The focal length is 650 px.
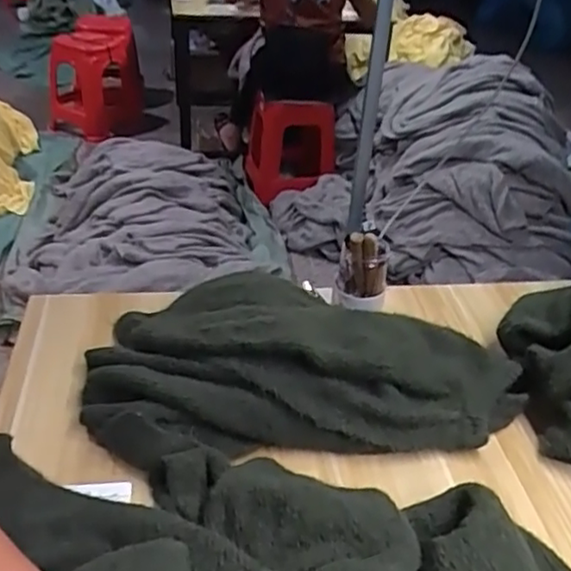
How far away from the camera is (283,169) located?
8.792 feet

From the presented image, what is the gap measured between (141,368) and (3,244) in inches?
67.99

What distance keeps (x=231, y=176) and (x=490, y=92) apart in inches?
42.48

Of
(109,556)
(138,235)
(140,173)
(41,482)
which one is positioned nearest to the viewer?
(109,556)

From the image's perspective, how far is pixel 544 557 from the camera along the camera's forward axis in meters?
0.64

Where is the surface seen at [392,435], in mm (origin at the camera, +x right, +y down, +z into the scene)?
(127, 178, 771)

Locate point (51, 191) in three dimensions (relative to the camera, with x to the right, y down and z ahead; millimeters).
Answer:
(-926, -370, 2607)

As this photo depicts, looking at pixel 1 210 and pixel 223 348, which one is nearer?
pixel 223 348

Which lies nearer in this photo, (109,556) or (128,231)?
(109,556)

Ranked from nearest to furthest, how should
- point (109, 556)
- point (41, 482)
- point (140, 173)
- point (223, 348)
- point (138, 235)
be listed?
point (109, 556) < point (41, 482) < point (223, 348) < point (138, 235) < point (140, 173)

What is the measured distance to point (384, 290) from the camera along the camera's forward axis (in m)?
1.00

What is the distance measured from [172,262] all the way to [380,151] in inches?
37.85

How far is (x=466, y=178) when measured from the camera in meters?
2.08

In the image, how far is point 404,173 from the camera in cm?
223.3

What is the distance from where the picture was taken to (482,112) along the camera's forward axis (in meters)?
2.17

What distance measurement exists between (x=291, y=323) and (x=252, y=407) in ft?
0.39

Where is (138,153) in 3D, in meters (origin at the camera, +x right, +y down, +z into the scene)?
(-0.526, -0.470, 2.357)

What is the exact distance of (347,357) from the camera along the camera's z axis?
0.79 metres

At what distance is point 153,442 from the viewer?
0.73 metres

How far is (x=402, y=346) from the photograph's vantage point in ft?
2.69

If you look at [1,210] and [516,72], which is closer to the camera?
[516,72]

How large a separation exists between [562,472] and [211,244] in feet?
4.96

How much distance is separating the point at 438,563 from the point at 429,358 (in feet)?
1.01
